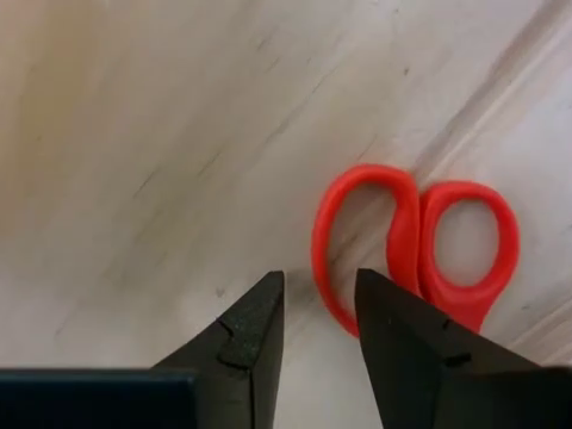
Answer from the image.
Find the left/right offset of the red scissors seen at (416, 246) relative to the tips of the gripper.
25 millimeters to the right.

